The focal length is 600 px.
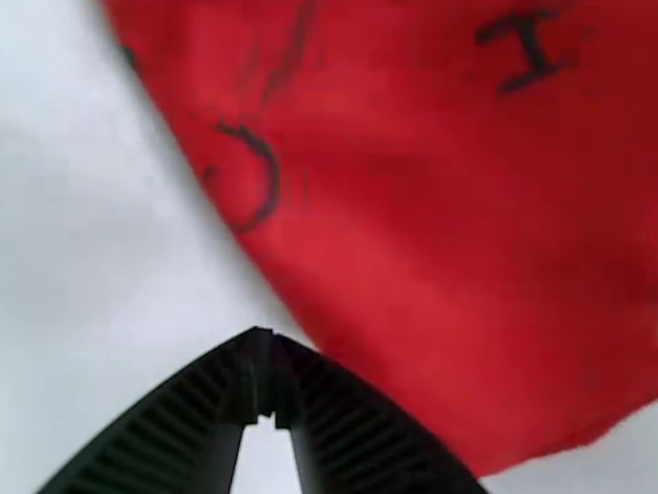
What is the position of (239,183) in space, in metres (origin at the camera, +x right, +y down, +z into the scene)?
(-0.021, -0.015, 0.143)

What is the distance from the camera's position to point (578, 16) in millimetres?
133

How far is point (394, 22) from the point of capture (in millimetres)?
133

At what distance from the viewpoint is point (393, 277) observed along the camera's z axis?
0.498 feet

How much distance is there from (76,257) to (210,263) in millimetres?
35

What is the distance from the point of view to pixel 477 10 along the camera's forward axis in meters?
0.132

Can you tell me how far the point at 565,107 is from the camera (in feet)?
0.464

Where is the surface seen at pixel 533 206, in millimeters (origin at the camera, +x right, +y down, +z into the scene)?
(49, -10, 149)

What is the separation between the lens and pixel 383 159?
14.3 centimetres

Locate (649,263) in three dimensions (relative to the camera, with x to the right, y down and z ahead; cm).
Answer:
(8.0, 0.4, 15.6)

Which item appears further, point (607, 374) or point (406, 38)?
point (607, 374)

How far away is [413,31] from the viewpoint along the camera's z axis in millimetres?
134

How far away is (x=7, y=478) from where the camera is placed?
182mm

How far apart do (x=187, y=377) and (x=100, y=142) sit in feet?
0.220

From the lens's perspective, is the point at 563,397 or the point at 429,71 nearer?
the point at 429,71

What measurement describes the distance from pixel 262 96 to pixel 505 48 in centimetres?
5.4

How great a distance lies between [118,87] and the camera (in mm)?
140

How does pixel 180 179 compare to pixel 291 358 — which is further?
pixel 180 179

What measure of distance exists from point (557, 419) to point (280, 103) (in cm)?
11.5

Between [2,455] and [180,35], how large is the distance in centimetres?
13.7

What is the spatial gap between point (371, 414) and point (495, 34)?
0.086 metres
